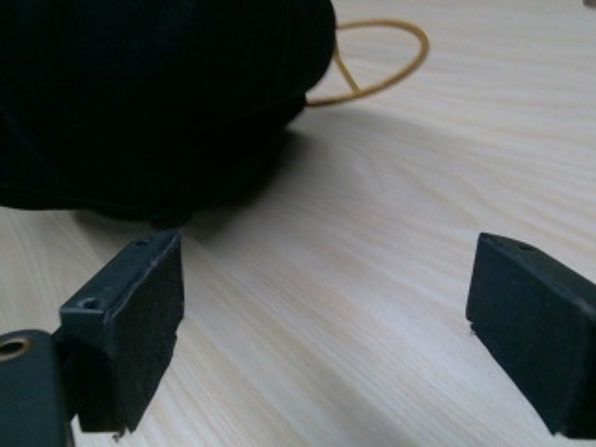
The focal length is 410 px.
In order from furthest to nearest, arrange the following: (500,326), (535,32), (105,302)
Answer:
(535,32) → (500,326) → (105,302)

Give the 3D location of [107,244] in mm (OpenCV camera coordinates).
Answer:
(-131, 15, 274)

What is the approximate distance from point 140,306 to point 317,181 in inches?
7.92

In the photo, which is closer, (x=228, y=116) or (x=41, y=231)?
(x=228, y=116)

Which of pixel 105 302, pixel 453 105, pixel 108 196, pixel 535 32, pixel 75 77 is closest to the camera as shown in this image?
pixel 105 302

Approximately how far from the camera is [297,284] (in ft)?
0.696

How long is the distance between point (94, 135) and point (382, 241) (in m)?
0.149

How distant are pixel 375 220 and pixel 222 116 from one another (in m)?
0.100

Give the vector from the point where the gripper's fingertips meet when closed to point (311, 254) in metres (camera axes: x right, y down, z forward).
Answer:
(0.002, 0.010, 0.111)

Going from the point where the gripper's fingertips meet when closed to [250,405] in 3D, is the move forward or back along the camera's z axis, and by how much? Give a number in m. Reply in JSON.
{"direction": "forward", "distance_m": 0.061}

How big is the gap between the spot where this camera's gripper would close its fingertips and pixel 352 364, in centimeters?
8.4

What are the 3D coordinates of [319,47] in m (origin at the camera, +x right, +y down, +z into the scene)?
(0.012, -0.099, 0.226)

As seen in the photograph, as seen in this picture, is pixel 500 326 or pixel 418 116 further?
pixel 418 116

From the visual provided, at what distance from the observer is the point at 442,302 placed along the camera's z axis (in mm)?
184

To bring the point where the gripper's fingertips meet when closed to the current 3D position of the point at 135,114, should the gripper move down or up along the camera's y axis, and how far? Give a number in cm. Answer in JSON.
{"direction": "up", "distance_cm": 5.3}

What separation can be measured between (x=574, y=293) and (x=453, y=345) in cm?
11.0

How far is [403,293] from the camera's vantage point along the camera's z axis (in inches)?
7.59

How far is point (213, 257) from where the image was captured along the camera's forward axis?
0.789 feet

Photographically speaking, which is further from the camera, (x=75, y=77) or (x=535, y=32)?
(x=535, y=32)

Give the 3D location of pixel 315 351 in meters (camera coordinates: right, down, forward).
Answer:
(0.008, 0.058, 0.183)

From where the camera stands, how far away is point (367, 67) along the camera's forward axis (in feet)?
1.164

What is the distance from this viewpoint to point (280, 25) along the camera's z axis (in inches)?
7.44

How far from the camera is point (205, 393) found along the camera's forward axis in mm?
182

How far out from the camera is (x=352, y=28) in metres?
0.423

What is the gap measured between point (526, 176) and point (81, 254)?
0.931 ft

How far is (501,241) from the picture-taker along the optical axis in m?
0.091
